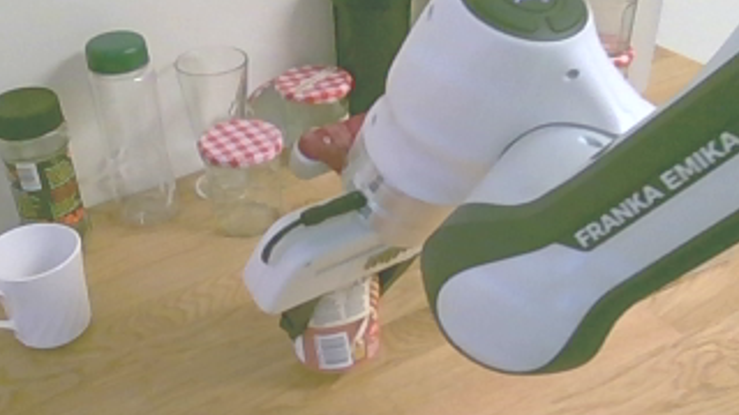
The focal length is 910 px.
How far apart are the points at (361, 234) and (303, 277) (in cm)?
4.6
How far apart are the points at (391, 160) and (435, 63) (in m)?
0.076
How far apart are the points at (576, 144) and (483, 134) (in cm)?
4.9
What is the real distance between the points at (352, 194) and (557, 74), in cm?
15.7
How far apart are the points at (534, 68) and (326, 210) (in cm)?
15.9
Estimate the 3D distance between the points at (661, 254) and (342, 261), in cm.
25.7
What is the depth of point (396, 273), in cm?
71.4
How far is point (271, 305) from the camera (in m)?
0.593
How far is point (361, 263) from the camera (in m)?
0.622
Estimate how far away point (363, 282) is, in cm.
74.6
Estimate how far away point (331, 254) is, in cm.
57.2
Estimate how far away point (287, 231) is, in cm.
54.6
